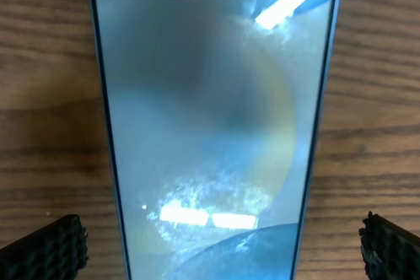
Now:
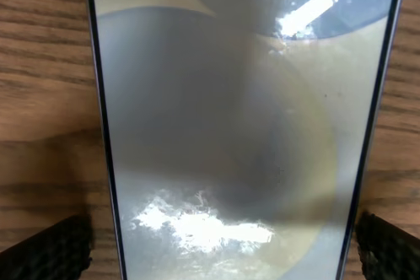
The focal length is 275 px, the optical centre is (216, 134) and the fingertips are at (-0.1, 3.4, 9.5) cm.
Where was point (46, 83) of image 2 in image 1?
[51, 58]
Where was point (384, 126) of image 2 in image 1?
[334, 92]
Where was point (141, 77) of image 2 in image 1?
[133, 52]
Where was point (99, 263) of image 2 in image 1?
[99, 218]
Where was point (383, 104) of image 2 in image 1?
[332, 73]
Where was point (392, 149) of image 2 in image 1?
[342, 112]
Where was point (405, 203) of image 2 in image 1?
[354, 158]
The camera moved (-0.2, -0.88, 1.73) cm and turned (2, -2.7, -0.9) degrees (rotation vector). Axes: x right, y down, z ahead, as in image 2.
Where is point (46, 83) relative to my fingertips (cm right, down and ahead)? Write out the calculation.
Match in image 1: (51, 58)
Lens distortion: small
Without the rotation = (51, 58) rotated by (-2, 2.7, 0.9) degrees = (71, 68)
Parallax in x = 71 − 46 = 25 px
Pixels from centre = 71 − 216 = -145 px
Depth = (focal length × move right − pixels from centre × move ahead) ÷ parallax = (275 × (-0.2) − (-145) × 1.73) ÷ 25 = (-55 − (-250.85)) ÷ 25 = 195.85 ÷ 25 = 7.8 cm
Right of the camera = (x − centre x) × depth ÷ focal length = (46 − 216) × 7.8 ÷ 275 = -4.8 cm
Down from the camera = (y − centre y) × depth ÷ focal length = (83 − 134) × 7.8 ÷ 275 = -1.4 cm
From the fingertips = (right, down, depth) − fingertips = (-4.8, -1.4, 7.8) − (-0.1, 3.4, 9.5) = (-4.7, -4.8, -1.7) cm
Between the fingers? no
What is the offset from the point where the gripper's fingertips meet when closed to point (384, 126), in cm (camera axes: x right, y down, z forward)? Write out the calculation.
Match in image 1: (334, 92)
Lens distortion: small
Without the rotation = (334, 92) rotated by (-2, 2.7, 0.9) degrees = (350, 103)
Parallax in x = 350 − 384 = -34 px
Pixels from centre = 350 − 216 = 134 px
Depth = (focal length × move right − pixels from centre × move ahead) ÷ parallax = (275 × (-0.2) − 134 × 1.73) ÷ (-34) = (-55 − 231.82) ÷ (-34) = -286.82 ÷ (-34) = 8.4 cm
Right of the camera = (x − centre x) × depth ÷ focal length = (384 − 216) × 8.4 ÷ 275 = 5.1 cm
Down from the camera = (y − centre y) × depth ÷ focal length = (126 − 134) × 8.4 ÷ 275 = -0.2 cm
From the fingertips = (right, down, depth) − fingertips = (5.1, -0.2, 8.4) − (-0.1, 3.4, 9.5) = (5.2, -3.6, -1.1) cm
Between the fingers? no
